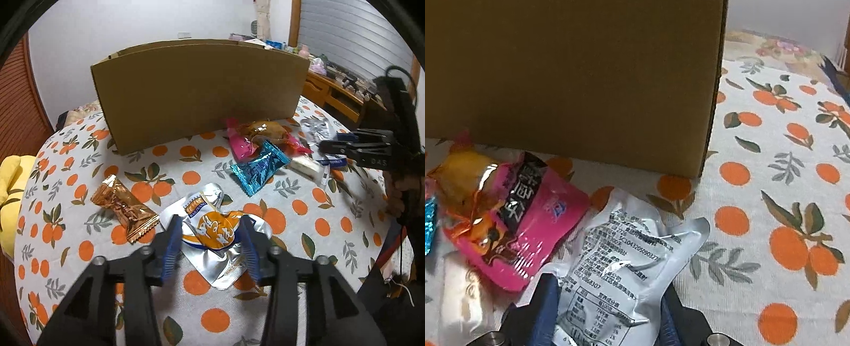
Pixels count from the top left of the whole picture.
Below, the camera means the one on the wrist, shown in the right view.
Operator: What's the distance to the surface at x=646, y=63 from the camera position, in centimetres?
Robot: Roughly 13 centimetres.
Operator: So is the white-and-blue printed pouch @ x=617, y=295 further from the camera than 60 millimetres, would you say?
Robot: Yes.
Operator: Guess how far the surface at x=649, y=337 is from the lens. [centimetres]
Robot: Roughly 10 centimetres.
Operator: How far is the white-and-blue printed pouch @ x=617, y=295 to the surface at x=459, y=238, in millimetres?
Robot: Roughly 78 millimetres.
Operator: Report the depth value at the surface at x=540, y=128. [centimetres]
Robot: Roughly 18 centimetres.
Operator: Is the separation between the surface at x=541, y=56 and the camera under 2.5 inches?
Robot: No.
